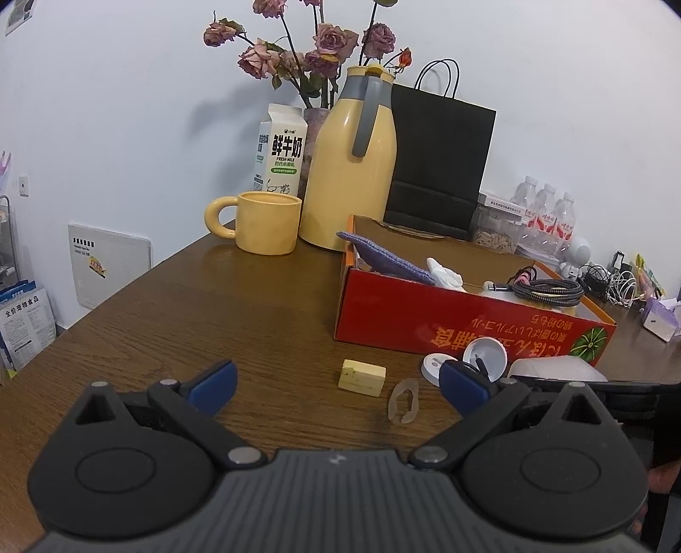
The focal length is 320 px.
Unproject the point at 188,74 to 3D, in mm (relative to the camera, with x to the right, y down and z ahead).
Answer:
(-394, -554, 634)

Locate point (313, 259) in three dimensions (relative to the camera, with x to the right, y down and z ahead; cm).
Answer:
(-3.7, -3.7, 46.5)

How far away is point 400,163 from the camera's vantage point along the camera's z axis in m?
0.596

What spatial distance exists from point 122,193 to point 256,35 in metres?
0.596

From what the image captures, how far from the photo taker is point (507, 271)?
479 mm

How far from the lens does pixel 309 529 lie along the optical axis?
1.55 inches

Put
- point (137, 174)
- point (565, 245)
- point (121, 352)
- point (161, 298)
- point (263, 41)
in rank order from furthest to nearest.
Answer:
1. point (137, 174)
2. point (565, 245)
3. point (263, 41)
4. point (161, 298)
5. point (121, 352)

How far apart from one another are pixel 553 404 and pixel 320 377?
18.2 centimetres

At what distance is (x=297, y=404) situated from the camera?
0.205 metres

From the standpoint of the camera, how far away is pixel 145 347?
21.9 centimetres

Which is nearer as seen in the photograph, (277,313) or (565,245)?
(277,313)

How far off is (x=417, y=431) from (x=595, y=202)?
87.3cm

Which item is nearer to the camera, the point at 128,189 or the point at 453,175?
the point at 453,175

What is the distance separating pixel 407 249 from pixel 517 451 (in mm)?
437

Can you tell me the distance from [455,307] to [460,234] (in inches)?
16.23

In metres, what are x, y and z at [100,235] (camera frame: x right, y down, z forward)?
(-0.787, -0.163, 0.826)

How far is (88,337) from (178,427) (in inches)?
8.61

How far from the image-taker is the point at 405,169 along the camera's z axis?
598 millimetres

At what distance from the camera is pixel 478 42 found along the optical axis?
0.545 m

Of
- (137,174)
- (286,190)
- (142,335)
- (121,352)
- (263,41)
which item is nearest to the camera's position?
(121,352)

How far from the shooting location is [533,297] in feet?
0.933

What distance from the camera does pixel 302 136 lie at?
54.7 centimetres

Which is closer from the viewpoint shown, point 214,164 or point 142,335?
point 142,335
